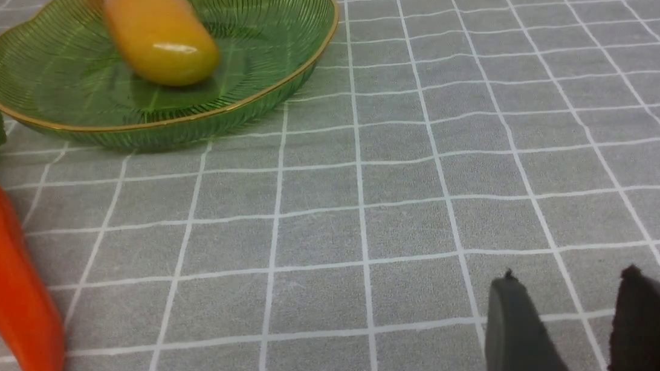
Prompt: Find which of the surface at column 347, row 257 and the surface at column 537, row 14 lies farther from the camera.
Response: The surface at column 537, row 14

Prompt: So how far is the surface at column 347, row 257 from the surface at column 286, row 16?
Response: 0.253 m

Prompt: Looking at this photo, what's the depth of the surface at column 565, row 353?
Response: 0.228 m

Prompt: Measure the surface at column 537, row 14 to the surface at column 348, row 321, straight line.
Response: 0.339 m

